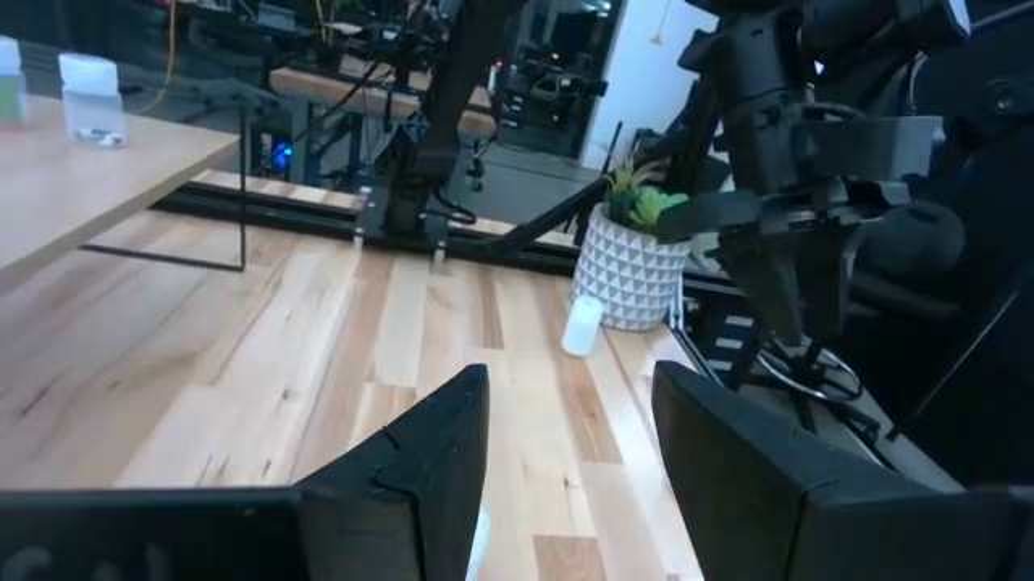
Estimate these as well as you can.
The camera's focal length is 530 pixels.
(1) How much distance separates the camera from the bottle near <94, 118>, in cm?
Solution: 39.2
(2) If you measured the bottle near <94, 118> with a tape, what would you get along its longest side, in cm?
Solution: 6.3
